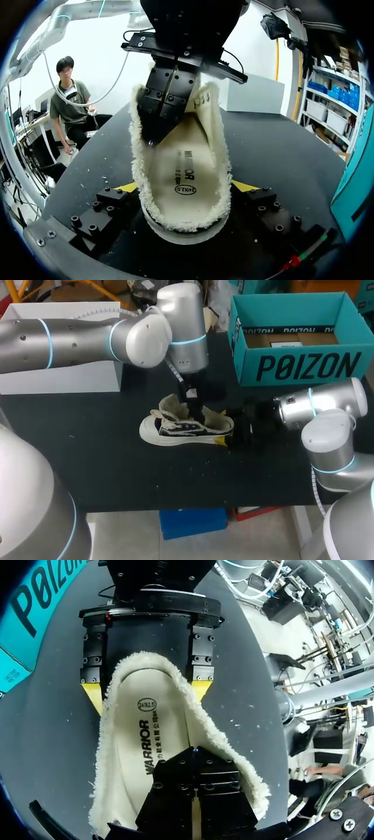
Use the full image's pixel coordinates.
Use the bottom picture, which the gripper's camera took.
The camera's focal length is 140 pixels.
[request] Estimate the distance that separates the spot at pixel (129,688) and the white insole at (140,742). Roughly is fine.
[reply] I'd say 5cm.
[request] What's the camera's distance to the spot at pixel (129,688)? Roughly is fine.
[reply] The spot at pixel (129,688) sits about 11cm away.
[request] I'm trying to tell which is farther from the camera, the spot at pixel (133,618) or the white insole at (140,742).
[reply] The spot at pixel (133,618) is further away.
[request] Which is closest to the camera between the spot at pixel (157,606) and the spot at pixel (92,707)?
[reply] The spot at pixel (157,606).
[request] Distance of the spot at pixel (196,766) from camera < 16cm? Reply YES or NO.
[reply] YES
